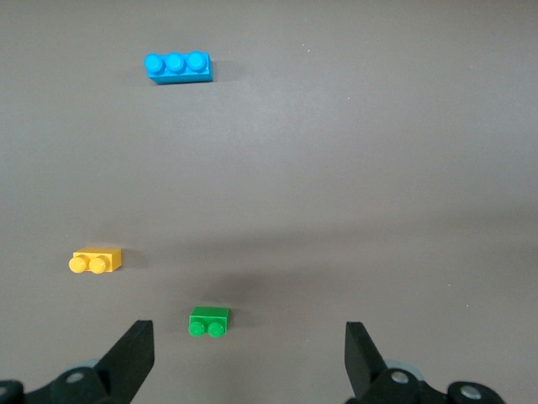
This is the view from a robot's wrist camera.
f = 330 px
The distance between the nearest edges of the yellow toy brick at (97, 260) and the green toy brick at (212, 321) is 5.6 inches.
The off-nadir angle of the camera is 7°.
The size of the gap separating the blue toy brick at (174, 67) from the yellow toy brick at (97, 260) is 10.9 inches.
